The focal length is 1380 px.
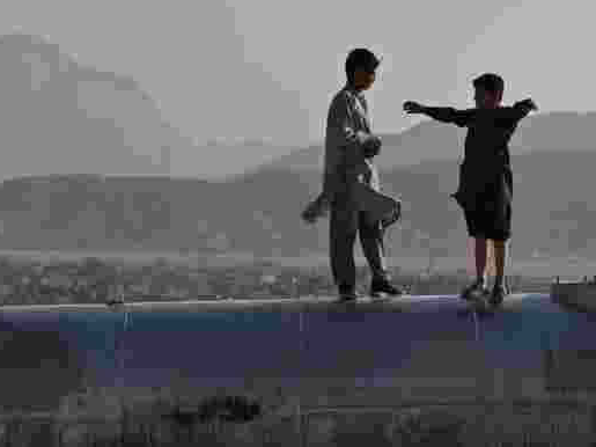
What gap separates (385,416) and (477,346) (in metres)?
1.08

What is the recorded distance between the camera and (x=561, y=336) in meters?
13.0

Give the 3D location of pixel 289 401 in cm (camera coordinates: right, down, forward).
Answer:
(-8, 167, 1304)

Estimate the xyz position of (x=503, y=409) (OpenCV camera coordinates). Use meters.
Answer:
(1.92, 1.74, 12.82)

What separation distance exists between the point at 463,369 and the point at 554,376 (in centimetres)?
86

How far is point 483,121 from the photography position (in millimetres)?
13728

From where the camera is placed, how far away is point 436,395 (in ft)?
42.2

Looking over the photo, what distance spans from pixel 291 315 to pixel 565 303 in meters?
2.67

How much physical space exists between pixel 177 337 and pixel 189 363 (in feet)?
1.01

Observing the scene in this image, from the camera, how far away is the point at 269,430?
42.8 ft

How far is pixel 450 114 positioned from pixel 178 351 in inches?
139

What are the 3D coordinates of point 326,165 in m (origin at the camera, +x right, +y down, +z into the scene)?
(0.29, -0.58, 13.79)

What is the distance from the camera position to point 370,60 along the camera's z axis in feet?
46.1

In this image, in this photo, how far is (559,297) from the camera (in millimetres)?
13366

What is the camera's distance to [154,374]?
43.6 ft

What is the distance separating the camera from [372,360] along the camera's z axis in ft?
42.8

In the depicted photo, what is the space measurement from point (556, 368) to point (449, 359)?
1004mm

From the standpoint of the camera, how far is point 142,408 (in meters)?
13.2
